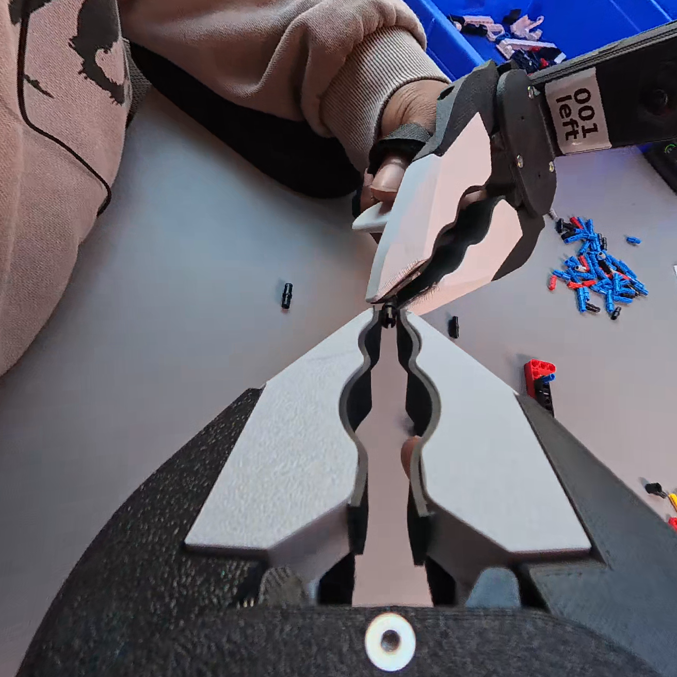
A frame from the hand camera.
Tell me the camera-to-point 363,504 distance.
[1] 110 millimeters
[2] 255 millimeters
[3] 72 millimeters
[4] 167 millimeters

3

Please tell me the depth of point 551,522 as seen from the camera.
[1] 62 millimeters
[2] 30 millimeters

1

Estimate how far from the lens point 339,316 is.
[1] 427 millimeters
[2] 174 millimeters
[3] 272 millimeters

3

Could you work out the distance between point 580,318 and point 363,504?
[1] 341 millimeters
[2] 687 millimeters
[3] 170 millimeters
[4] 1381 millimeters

1

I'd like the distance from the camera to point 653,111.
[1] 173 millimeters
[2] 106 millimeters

1

